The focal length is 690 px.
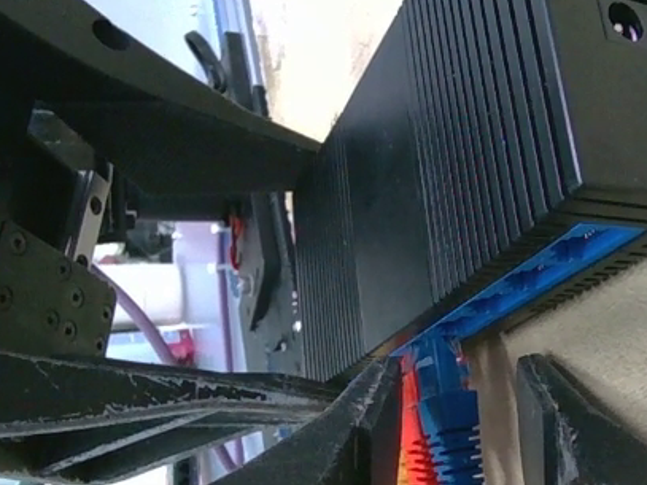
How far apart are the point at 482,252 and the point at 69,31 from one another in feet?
0.41

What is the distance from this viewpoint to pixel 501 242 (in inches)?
4.13

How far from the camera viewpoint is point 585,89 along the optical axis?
0.09 metres

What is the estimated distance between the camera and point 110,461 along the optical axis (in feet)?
0.67

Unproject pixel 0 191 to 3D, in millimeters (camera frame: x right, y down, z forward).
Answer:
(-78, -12, 192)

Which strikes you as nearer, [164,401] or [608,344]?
[608,344]

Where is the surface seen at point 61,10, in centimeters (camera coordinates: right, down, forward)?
(-6.1, -5.5, 18.4)

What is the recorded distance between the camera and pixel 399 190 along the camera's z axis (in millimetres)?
142

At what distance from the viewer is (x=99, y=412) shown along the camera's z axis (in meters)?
0.16

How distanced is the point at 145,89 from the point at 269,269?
216 mm

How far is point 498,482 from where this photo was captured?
0.537 feet

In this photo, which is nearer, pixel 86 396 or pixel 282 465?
pixel 282 465

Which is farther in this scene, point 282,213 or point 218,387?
point 282,213

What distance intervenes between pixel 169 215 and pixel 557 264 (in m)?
0.36

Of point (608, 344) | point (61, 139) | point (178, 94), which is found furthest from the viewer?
point (61, 139)

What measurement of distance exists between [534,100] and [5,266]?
0.15 metres

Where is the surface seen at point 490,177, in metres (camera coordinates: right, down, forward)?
(0.027, -0.011, 0.109)

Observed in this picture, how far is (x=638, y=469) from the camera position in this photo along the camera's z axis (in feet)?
0.25

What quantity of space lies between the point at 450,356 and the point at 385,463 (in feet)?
0.14

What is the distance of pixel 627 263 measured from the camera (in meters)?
0.11

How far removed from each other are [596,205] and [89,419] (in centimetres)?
12.1

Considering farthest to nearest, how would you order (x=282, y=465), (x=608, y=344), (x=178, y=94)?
(x=178, y=94) → (x=608, y=344) → (x=282, y=465)

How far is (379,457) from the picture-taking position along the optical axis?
0.333 feet
